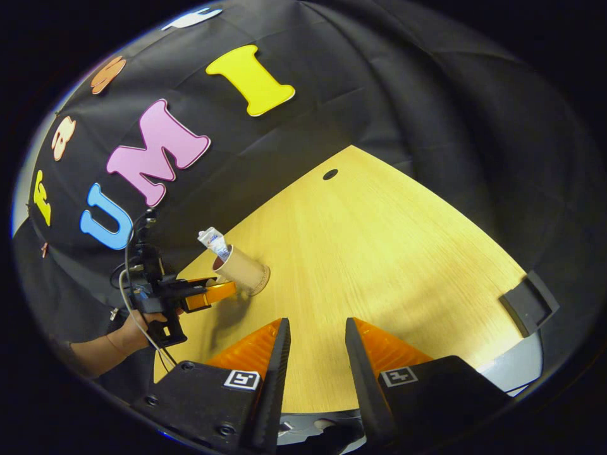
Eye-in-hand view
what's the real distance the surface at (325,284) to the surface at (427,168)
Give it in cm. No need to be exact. Roughly 56 centimeters.
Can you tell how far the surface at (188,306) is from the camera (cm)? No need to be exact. Roughly 29 centimeters.
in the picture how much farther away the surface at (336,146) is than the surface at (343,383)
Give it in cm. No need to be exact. Roughly 51 centimeters.
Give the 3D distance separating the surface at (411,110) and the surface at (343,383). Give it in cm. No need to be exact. Roughly 73 centimeters.
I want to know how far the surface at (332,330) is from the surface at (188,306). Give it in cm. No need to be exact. Roughly 24 centimeters.
